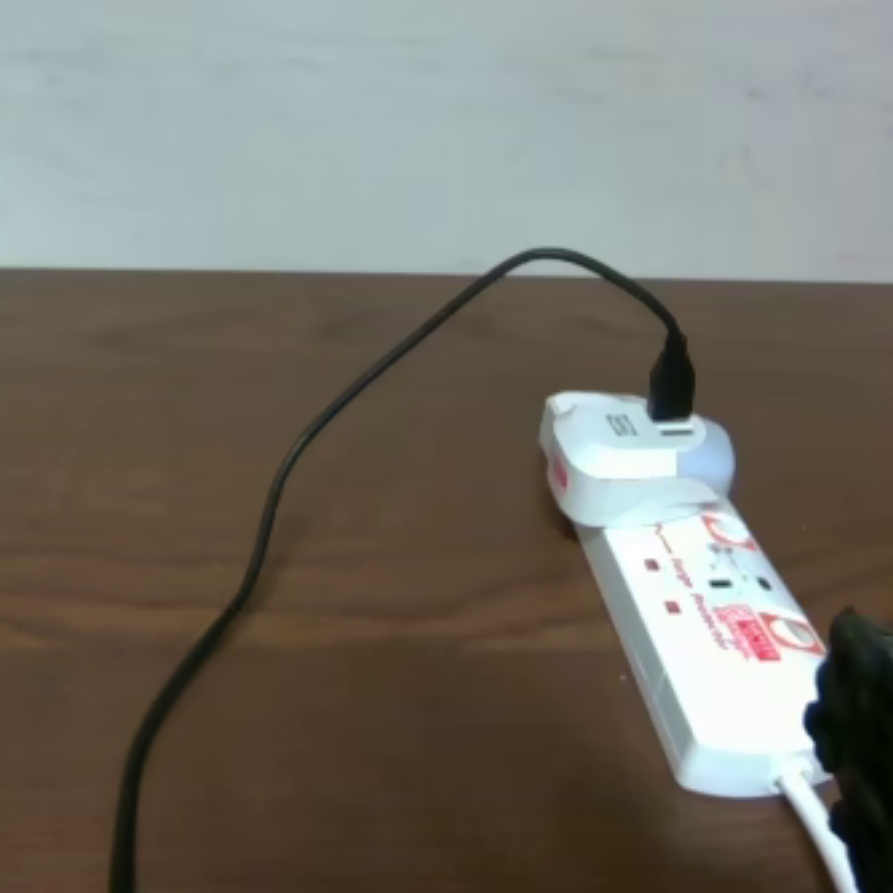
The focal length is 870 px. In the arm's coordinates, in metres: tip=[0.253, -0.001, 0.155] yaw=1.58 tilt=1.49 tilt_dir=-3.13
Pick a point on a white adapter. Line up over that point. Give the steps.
White adapter: pixel (626, 453)
Where the gripper would land: below the image
Gap right in the image ≈ 0.107 m
Gap up in the image ≈ 0.223 m
Image right, in the arm's axes = (cos(yaw), sin(yaw)) = (cos(1.58), sin(1.58)) = (-0.009, 1.000)
Image up, in the arm's axes = (-sin(yaw), cos(yaw)) = (-1.000, -0.009)
Move = gap right × image right + gap up × image up = 0.107 × (-0.009, 1.000) + 0.223 × (-1.000, -0.009) = (-0.224, 0.105) m
Target = tip + move = (0.253, -0.001) + (-0.224, 0.105) = (0.029, 0.104) m
Distance to move = √((-0.224)² + 0.105²) = 0.247 m
Lined up before the move (within 0.02 m)? 0.247 ≥ 0.02, so no
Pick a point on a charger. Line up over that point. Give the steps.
Charger: pixel (276, 498)
Where the gripper would land: below the image
Gap right in the image ≈ -0.033 m
Gap up in the image ≈ 0.249 m
Image right, in the arm's axes = (cos(yaw), sin(yaw)) = (cos(1.58), sin(1.58)) = (-0.009, 1.000)
Image up, in the arm's axes = (-sin(yaw), cos(yaw)) = (-1.000, -0.009)
Move = gap right × image right + gap up × image up = -0.033 × (-0.009, 1.000) + 0.249 × (-1.000, -0.009) = (-0.249, -0.035) m
Target = tip + move = (0.253, -0.001) + (-0.249, -0.035) = (0.004, -0.036) m
Distance to move = √((-0.249)² + (-0.035)²) = 0.251 m
Lined up before the move (within 0.02 m)? 0.251 ≥ 0.02, so no
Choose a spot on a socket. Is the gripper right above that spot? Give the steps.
Socket: pixel (715, 632)
Where the gripper would land: below the image
Gap right in the image ≈ 0.127 m
Gap up in the image ≈ 0.158 m
Image right, in the arm's axes = (cos(yaw), sin(yaw)) = (cos(1.58), sin(1.58)) = (-0.009, 1.000)
Image up, in the arm's axes = (-sin(yaw), cos(yaw)) = (-1.000, -0.009)
Move = gap right × image right + gap up × image up = 0.127 × (-0.009, 1.000) + 0.158 × (-1.000, -0.009) = (-0.159, 0.126) m
Target = tip + move = (0.253, -0.001) + (-0.159, 0.126) = (0.094, 0.125) m
Distance to move = √((-0.159)² + 0.126²) = 0.203 m
Lined up (within 0.02 m)? 0.203 ≥ 0.02, so no
